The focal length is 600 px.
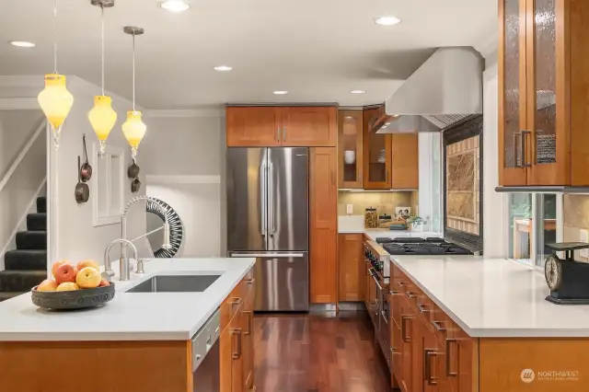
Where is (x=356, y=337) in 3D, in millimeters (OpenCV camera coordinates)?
(589, 1340, 5664)

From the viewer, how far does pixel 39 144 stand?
21.1ft

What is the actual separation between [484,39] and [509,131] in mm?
1389

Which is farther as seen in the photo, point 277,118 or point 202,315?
point 277,118

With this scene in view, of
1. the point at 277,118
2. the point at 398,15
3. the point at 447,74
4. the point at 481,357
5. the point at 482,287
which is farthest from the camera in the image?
the point at 277,118

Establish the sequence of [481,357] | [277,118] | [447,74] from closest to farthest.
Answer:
[481,357]
[447,74]
[277,118]

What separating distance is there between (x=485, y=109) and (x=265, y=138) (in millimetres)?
3154

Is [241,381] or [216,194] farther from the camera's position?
[216,194]

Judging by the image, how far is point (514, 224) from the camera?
397 centimetres

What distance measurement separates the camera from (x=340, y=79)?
538 centimetres

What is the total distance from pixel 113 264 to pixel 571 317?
2.77 meters

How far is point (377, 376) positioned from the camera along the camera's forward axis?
4.44m

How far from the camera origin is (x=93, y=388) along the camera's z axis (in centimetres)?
210

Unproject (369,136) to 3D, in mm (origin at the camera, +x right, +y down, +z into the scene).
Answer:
(888, -703, 7070)

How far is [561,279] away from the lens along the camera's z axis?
95.1 inches

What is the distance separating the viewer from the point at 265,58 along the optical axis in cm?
450

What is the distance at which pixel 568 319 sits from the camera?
2.13 meters

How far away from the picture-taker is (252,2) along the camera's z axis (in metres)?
3.16

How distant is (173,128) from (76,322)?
18.0 ft

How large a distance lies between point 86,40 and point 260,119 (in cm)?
301

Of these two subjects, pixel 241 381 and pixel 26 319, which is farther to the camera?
pixel 241 381

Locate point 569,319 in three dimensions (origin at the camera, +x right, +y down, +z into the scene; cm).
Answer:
(98, 44, 213)

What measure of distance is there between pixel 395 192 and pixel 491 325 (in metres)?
5.43
